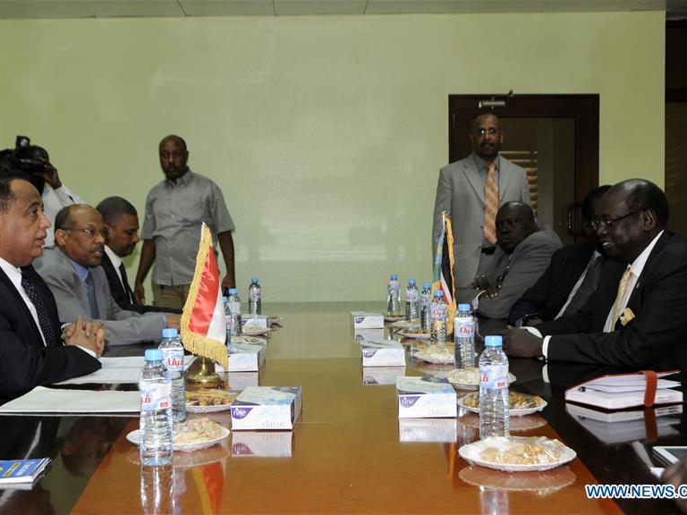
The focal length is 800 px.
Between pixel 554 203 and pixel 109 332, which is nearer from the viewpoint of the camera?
pixel 109 332

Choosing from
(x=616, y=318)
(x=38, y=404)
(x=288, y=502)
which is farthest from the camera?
(x=616, y=318)

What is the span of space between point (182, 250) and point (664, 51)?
4597mm

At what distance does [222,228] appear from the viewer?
6.47m

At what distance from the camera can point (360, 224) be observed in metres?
7.24

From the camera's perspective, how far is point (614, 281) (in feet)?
10.7

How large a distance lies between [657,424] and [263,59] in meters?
5.82

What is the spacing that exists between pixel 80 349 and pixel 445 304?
1.44 metres

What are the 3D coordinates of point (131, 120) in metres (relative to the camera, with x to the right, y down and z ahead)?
(-1.89, -1.22, 7.04)

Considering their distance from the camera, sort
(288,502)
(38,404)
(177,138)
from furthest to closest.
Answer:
(177,138) → (38,404) → (288,502)

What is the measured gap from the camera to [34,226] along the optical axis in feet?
9.45

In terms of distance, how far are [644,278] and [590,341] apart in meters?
0.31

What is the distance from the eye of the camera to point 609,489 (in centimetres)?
141

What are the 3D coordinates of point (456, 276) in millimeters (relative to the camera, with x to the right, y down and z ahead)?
(785, 133, 5540)

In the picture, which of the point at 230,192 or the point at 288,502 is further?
the point at 230,192

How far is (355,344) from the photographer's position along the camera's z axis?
3.26 meters

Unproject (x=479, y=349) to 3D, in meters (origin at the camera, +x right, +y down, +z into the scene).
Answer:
(0.53, 0.36, 3.11)

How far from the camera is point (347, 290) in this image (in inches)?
286

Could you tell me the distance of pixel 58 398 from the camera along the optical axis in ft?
7.17

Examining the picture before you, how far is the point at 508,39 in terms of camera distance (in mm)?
7112

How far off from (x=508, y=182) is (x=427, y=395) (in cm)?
397

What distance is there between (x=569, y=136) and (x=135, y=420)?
20.0 feet

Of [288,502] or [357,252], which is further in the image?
[357,252]
